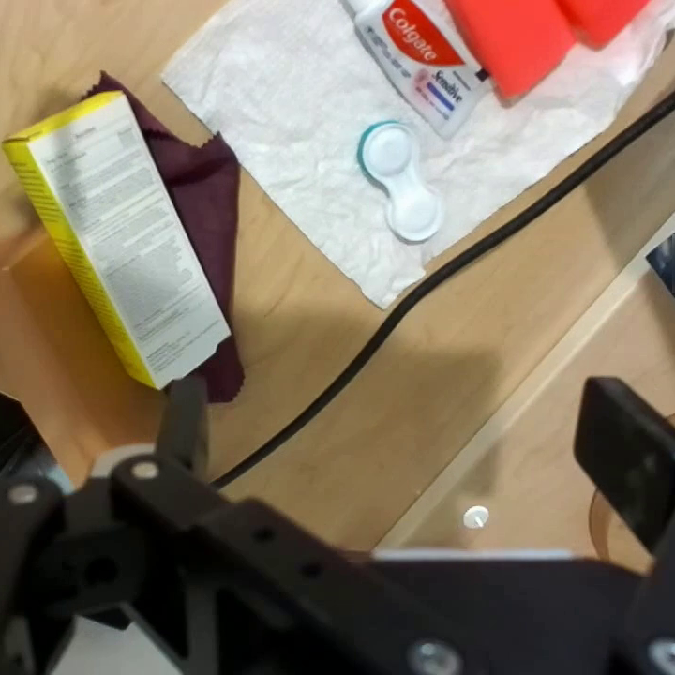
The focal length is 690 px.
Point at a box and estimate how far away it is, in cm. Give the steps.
Position in the image: (79, 157)
Edges: (71, 269), (177, 216)
Size in the image = sqrt((177 - 71)**2 + (269 - 216)**2) = 119 px
Real size ~ 5.5 cm
Depth = focal length * real size / size in the image = 690 * 5.5 / 119 = 31.9 cm
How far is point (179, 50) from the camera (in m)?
0.33
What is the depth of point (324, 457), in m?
0.44
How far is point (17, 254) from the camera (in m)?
0.31
